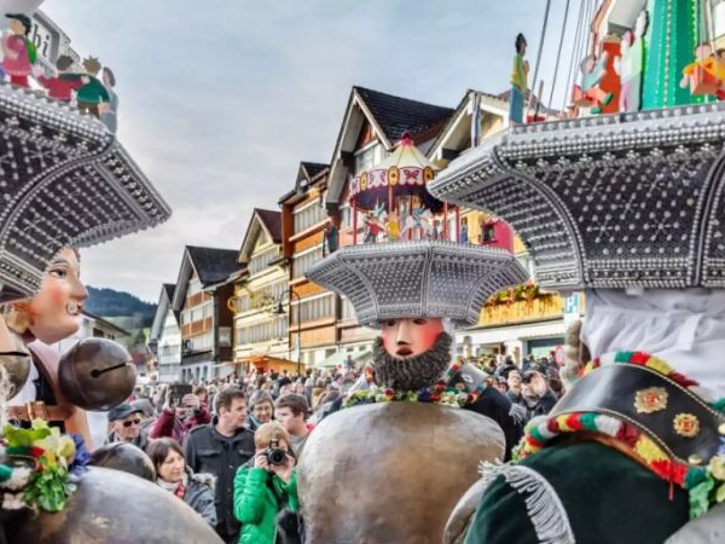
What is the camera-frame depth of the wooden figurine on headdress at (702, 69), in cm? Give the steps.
Edges: (701, 44), (701, 95)
Real size parallel to the image plane ≈ 13.4 cm
Size in pixels = 95 − 44 = 51 px
Focal length ≈ 890 px
Distance from the camera = focal length × real size ÷ size in pixels = 890 × 13.4 ÷ 51 = 233.8 cm
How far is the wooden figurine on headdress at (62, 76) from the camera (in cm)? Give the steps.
Edges: (43, 87), (74, 60)
Real size parallel to the image plane ≈ 9.7 cm
Size in pixels = √((74 − 43)² + (87 − 60)²) = 41 px
Distance from the camera = focal length × real size ÷ size in pixels = 890 × 9.7 ÷ 41 = 210.6 cm
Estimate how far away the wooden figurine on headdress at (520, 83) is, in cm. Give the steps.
Edges: (523, 34), (516, 124)
Real size parallel to the image plane ≈ 27.2 cm
Size in pixels = √((523 − 516)² + (124 − 34)²) = 90 px
Distance from the camera = focal length × real size ÷ size in pixels = 890 × 27.2 ÷ 90 = 269.0 cm
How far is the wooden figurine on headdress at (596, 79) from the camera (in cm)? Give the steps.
Edges: (609, 34), (606, 113)
Real size parallel to the image plane ≈ 23.0 cm
Size in pixels = √((609 − 606)² + (113 − 34)²) = 79 px
Distance from the camera = focal length × real size ÷ size in pixels = 890 × 23.0 ÷ 79 = 259.1 cm
